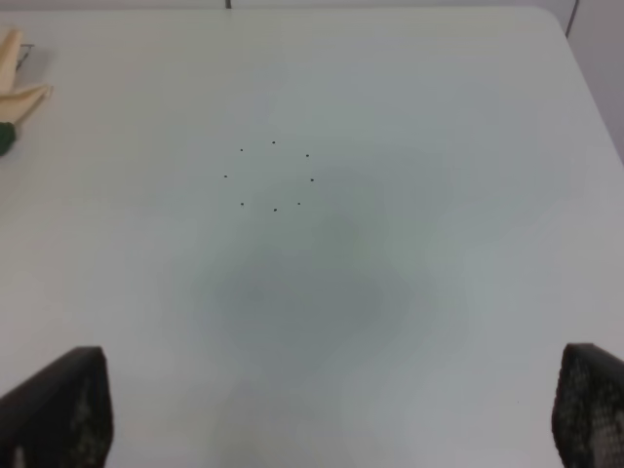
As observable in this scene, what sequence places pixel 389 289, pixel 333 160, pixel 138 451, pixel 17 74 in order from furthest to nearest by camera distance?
1. pixel 17 74
2. pixel 333 160
3. pixel 389 289
4. pixel 138 451

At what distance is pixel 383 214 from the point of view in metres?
0.487

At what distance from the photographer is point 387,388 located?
0.388m

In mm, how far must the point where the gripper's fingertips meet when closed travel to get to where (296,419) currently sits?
272

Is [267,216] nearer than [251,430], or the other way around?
[251,430]

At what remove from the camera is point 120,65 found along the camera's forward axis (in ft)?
2.091

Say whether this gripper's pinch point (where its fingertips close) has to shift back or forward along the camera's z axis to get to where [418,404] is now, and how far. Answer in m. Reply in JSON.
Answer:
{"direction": "forward", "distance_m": 0.261}

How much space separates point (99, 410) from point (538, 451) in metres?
0.318

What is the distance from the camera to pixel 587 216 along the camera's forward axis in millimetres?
476

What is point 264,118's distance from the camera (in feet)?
1.877

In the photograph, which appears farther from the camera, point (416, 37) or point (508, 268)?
point (416, 37)

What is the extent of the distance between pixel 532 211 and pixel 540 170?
50 millimetres

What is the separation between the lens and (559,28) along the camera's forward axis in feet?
2.124

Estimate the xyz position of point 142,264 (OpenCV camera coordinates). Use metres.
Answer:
(-0.131, 0.021, 0.463)

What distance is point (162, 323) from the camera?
16.84 inches

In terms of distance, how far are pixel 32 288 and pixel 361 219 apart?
261mm

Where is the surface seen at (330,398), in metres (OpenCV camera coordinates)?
(0.013, 0.105, 0.385)

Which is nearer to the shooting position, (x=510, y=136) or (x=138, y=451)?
(x=138, y=451)

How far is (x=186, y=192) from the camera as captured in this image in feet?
1.679

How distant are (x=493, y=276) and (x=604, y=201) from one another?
0.126m

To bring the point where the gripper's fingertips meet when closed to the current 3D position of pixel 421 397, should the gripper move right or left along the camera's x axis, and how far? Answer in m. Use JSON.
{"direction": "right", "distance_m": 0.068}

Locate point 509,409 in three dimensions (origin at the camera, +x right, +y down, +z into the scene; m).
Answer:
(0.127, 0.109, 0.376)

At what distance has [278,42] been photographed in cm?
65.5

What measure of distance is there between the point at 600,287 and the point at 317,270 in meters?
0.207

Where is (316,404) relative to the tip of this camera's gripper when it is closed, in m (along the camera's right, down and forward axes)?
(0.000, 0.078, 0.264)

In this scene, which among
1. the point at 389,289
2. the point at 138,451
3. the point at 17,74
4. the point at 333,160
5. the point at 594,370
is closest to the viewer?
the point at 594,370

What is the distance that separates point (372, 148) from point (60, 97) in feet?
1.067
